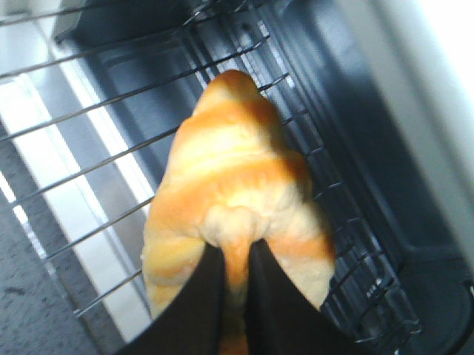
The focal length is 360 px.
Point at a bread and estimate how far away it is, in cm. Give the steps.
Location: (234, 188)
Endpoints: (144, 245), (310, 185)
Span in the image = sqrt((310 - 144)^2 + (245 - 185)^2) = 177 px
Real span ≈ 6.4 cm
Depth = focal length * real span / span in the image = 360 * 6.4 / 177 = 13.0 cm
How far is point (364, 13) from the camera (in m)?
0.064
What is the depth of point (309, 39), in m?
0.293
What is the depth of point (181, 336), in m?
0.066
